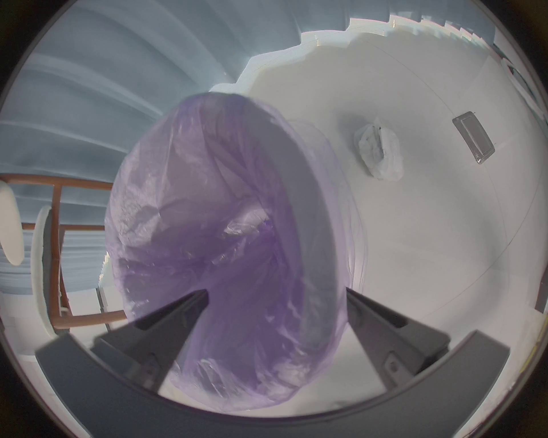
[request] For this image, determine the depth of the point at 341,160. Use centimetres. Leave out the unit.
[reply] 26
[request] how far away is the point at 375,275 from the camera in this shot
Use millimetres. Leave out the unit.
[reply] 219
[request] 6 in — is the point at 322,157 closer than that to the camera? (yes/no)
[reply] no
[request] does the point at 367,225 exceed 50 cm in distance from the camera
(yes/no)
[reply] no
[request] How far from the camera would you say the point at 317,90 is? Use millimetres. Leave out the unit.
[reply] 280
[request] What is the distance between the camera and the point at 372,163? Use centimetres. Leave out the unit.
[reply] 19
